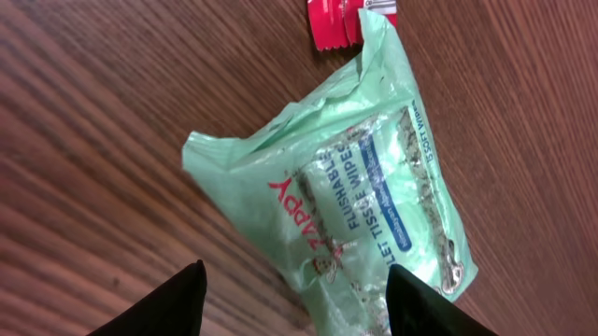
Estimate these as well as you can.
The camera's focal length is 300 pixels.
Pixel 550,159 or pixel 37,310: which one is nearer the camera? pixel 37,310
Looking at this photo, what's the depth of pixel 306,245? I need it in metres. No need to be exact. 0.10 metres
Quick one: depth of pixel 131,60? I need it in metres. No need to be exact. 0.09 metres
Guess how far pixel 327,197 is from the lens. I need it in metres. No need to be exact. 0.09 metres
How far would I have to move to get from pixel 306,72 to pixel 306,245 in a straight line? I need it in metres. No need to be exact. 0.06 metres
At what distance from the camera does pixel 306,72 appear? I need it in metres. No need to be exact. 0.11 metres
Is pixel 288,268 less than 0.058 metres away from where the picture was taken? Return a boolean. false
how far away is pixel 550,159 from pixel 37,310
I need it in metres. No need to be exact. 0.23 metres
